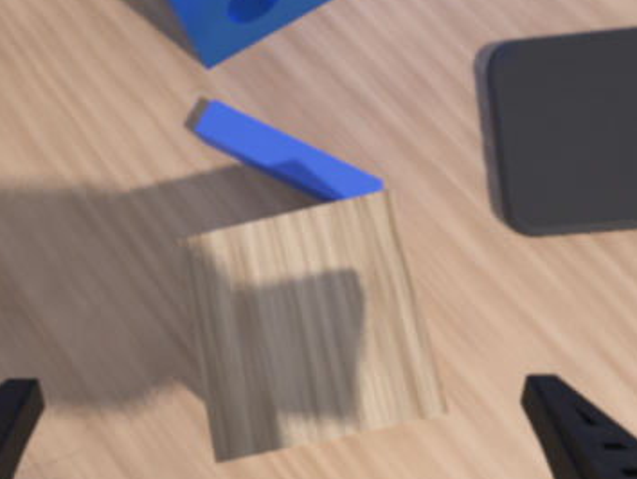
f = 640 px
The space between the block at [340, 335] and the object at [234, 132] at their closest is 0.8cm.
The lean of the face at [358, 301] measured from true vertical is 90 degrees.
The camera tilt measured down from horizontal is 75 degrees.
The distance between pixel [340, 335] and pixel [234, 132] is 9.6cm.
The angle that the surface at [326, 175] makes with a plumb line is 90 degrees.
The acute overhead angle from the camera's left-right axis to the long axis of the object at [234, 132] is 29 degrees.
